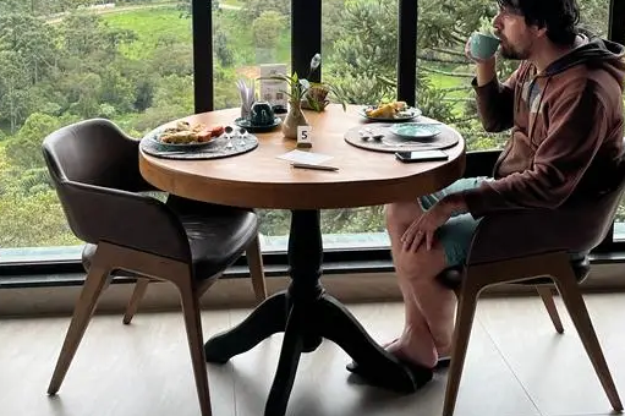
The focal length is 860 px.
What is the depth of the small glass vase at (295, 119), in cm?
262.9
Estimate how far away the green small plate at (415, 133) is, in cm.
256.4
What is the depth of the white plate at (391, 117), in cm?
278.9
